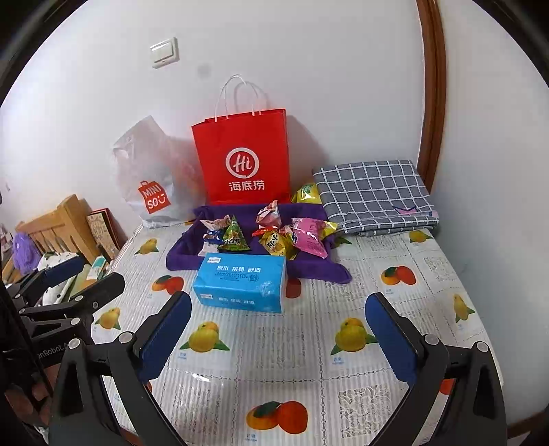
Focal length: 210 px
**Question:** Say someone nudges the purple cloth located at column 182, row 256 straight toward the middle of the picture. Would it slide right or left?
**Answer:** right

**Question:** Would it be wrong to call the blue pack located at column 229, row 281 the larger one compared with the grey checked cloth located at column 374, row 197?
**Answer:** yes

